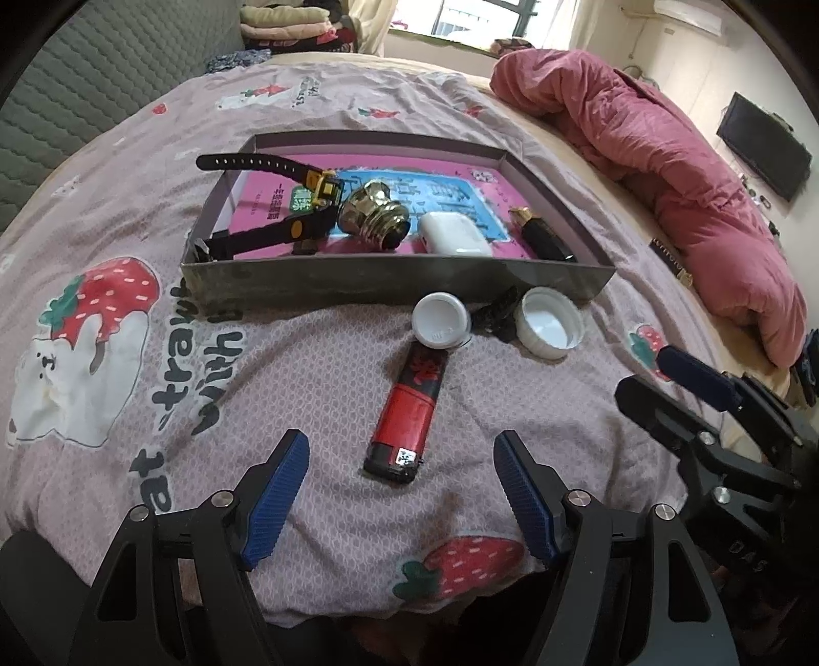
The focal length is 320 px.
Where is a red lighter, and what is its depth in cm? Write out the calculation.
Pixel: (412, 410)
Endpoints: (385, 404), (431, 420)
Span in the image = sqrt((431 - 385)^2 + (420 - 404)^2) = 49 px
Real span ≈ 2.4 cm
Distance = focal length * real span / span in the image = 320 * 2.4 / 49 = 15.7 cm
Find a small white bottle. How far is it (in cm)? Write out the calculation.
Pixel: (440, 323)
Endpoints: (411, 320), (471, 320)
Span in the image = 471 - 411 = 60 px
Real span ≈ 2.9 cm
Distance = focal length * real span / span in the image = 320 * 2.9 / 60 = 15.5 cm
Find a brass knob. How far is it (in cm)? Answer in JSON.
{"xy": [374, 215], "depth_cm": 17.7}
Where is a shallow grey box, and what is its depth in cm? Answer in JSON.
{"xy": [400, 279], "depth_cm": 17.6}
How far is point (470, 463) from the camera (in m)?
0.14
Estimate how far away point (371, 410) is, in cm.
15.3
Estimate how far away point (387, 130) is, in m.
0.37
